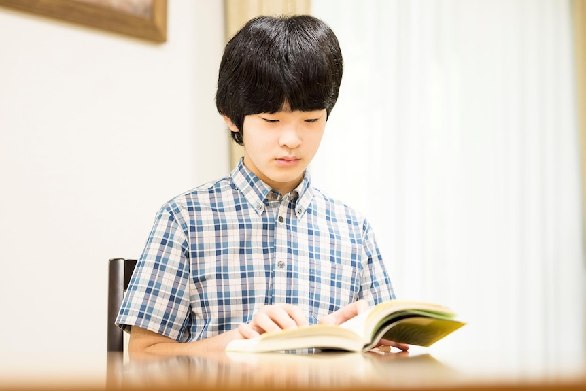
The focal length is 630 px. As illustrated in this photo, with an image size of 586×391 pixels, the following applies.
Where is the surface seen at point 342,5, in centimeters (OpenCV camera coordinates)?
(20, -79, 259)

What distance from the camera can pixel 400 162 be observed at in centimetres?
269

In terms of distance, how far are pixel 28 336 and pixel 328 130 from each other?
1363 mm

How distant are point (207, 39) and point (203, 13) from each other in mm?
89

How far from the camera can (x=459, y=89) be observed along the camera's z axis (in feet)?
9.45

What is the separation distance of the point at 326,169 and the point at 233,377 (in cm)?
215

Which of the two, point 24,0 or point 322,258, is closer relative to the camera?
point 322,258

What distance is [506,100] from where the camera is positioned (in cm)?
302

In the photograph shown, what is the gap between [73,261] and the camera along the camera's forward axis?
5.91 feet

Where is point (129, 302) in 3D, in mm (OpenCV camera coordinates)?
(-273, 179, 1047)

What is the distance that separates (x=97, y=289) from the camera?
6.07ft

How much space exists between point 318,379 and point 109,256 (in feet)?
5.28

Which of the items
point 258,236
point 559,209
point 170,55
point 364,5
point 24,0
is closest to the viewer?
point 258,236

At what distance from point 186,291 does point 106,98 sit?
998 mm

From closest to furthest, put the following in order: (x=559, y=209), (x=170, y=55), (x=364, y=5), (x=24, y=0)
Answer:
1. (x=24, y=0)
2. (x=170, y=55)
3. (x=364, y=5)
4. (x=559, y=209)

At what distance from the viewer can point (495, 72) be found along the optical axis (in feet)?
9.83

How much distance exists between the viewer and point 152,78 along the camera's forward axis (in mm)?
2020

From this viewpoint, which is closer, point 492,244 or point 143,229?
point 143,229

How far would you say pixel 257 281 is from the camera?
45.4 inches

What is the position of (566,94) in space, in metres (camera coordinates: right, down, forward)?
(1.38, -0.51, 3.17)

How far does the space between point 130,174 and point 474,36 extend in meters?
1.81

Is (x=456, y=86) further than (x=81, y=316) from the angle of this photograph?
Yes

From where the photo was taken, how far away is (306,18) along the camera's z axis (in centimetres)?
120
